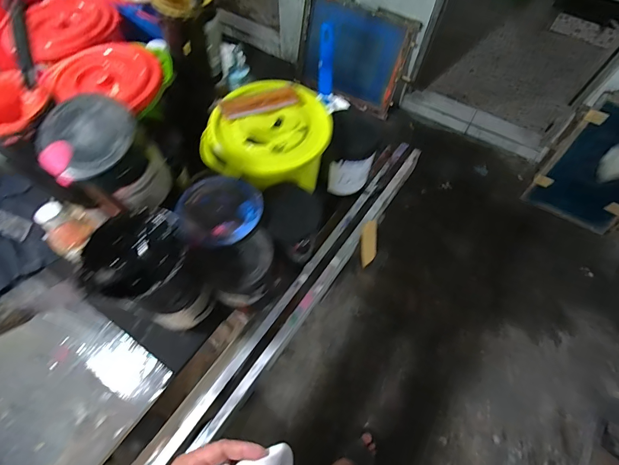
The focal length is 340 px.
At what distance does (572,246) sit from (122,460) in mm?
1993

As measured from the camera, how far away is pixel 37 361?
60.6cm

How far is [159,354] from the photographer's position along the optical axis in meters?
0.607

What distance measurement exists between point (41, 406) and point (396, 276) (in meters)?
1.393

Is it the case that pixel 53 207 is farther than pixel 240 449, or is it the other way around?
pixel 53 207

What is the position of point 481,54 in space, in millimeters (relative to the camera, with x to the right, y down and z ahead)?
(1180, -1218, 2311)

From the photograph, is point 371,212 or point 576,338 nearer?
point 371,212

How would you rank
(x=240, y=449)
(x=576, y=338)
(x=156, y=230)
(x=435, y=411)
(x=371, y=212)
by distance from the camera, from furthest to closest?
(x=576, y=338) > (x=435, y=411) > (x=371, y=212) > (x=156, y=230) > (x=240, y=449)

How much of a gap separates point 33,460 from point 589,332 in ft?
6.628

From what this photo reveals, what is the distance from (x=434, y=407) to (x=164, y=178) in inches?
54.64

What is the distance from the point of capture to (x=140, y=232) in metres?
0.468

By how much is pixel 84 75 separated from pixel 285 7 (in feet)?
5.624

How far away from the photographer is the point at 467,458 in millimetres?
1312

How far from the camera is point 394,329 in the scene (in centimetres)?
151.3

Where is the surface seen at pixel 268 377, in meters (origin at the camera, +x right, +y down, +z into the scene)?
(-0.168, 0.597, 1.385)

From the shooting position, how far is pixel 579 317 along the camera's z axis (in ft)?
5.273

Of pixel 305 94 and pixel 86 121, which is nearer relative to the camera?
pixel 86 121

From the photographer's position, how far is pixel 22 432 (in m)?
0.548

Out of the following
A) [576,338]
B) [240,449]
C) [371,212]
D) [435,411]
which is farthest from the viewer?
[576,338]

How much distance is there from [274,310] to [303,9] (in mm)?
1900

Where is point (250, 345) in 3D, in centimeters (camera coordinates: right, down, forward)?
(-10.4, 19.8, 59.0)

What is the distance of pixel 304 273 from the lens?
0.658 meters

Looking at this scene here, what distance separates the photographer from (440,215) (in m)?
1.792
